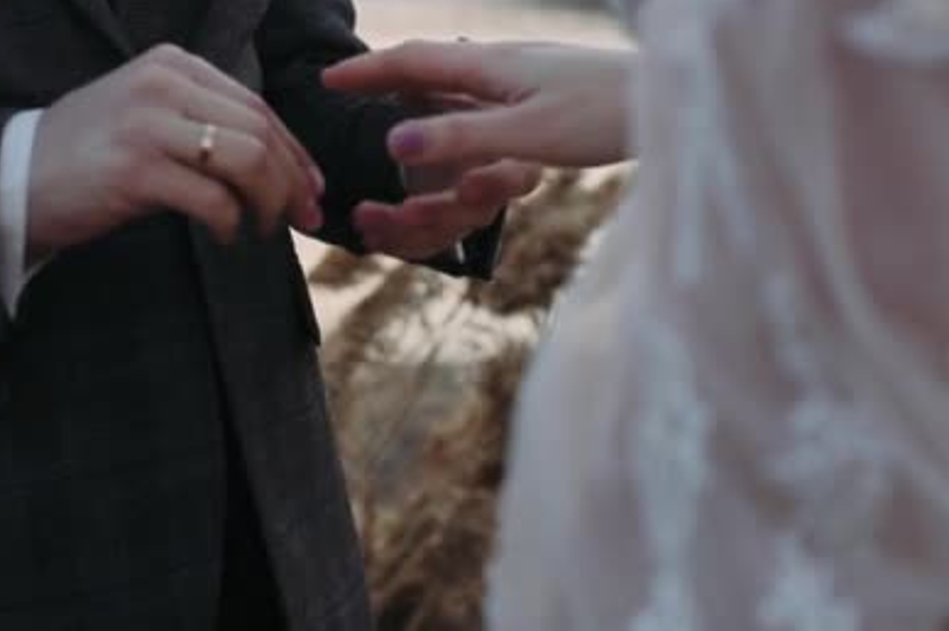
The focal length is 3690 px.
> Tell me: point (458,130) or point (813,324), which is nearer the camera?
point (813,324)
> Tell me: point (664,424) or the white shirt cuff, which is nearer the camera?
point (664,424)
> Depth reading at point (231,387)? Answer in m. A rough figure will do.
approximately 2.2 meters
